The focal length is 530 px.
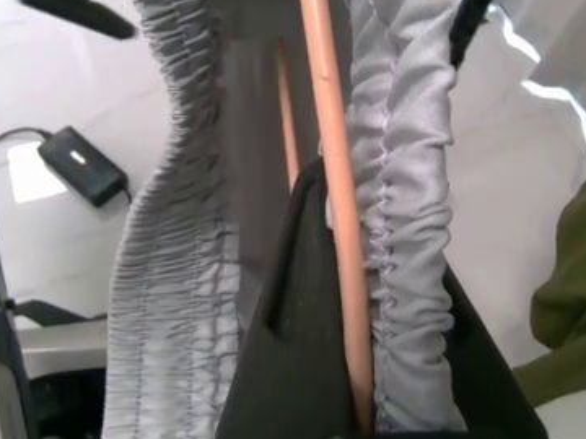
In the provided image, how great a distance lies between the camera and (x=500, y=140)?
144.5 centimetres

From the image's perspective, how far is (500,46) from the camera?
5.383ft

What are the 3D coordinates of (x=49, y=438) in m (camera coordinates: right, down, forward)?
(-0.366, 0.329, 0.807)

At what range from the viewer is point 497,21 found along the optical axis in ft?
5.537

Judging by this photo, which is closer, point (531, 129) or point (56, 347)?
point (56, 347)

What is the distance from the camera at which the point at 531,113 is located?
1.510 metres

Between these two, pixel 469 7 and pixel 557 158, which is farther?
pixel 557 158

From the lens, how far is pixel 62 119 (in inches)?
51.36

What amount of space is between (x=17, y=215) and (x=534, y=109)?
1407 mm

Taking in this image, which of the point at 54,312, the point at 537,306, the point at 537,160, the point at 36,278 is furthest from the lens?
the point at 537,160

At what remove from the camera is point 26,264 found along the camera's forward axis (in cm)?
112.4

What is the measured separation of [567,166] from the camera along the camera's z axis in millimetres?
1428

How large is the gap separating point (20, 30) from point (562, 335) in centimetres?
148.8

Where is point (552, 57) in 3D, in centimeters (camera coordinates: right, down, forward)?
(74.3, -46.4, 146.0)

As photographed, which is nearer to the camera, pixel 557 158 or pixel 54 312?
pixel 54 312

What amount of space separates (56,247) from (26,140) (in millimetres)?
303

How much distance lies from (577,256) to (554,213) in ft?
2.435

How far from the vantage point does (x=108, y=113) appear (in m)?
1.333

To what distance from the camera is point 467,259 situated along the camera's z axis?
49.18 inches

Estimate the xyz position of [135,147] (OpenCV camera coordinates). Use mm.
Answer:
(-387, -182, 1297)

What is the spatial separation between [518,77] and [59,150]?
1.316m

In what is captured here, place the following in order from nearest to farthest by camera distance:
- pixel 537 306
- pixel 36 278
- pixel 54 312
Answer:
1. pixel 537 306
2. pixel 54 312
3. pixel 36 278

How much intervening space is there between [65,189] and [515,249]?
107.9 cm
